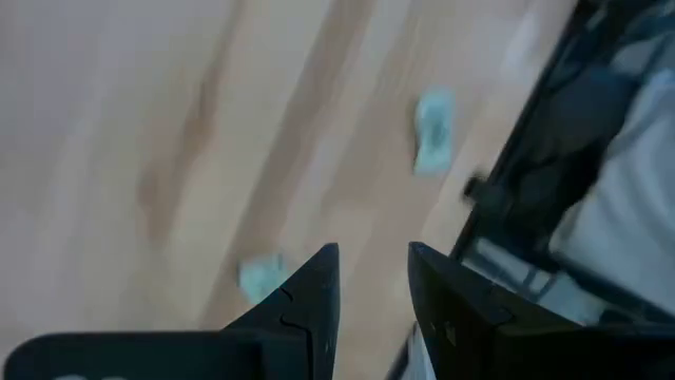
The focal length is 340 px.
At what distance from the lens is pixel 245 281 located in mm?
228

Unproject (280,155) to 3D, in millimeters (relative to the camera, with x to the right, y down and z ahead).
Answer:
(-38, -23, 214)

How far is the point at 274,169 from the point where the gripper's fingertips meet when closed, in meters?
0.122

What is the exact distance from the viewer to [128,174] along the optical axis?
179 mm

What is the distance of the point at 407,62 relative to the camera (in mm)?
237

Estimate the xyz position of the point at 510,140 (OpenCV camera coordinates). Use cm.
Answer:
(15.6, -4.7, 31.0)

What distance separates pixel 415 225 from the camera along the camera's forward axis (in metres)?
0.285

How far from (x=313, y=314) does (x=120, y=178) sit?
0.532 feet

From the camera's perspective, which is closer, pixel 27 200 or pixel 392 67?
pixel 27 200

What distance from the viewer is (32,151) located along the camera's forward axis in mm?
158

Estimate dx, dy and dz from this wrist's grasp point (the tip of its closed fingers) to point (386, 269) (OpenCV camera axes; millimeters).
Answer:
(29, 45, 175)

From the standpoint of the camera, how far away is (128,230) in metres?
0.187

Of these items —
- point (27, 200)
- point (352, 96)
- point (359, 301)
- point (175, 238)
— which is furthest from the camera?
point (359, 301)

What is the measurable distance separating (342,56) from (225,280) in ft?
0.530

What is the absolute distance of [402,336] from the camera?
319 millimetres

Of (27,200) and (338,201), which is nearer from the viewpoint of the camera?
(27,200)

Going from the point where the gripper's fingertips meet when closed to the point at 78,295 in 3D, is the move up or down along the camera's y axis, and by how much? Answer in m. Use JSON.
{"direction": "down", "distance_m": 0.037}

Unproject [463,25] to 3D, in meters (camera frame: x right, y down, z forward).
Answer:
(0.091, -0.123, 0.249)

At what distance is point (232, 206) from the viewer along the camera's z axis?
21.0cm

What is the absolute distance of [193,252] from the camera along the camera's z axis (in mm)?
207

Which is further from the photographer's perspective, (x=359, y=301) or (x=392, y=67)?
(x=359, y=301)

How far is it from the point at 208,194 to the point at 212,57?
77 millimetres

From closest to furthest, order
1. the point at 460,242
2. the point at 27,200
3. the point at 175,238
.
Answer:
the point at 27,200, the point at 175,238, the point at 460,242

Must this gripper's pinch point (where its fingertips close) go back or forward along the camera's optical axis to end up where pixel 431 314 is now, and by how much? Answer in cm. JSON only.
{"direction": "back", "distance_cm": 2.4}

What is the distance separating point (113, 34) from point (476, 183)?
275mm

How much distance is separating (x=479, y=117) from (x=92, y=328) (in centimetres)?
30.7

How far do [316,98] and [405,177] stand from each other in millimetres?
96
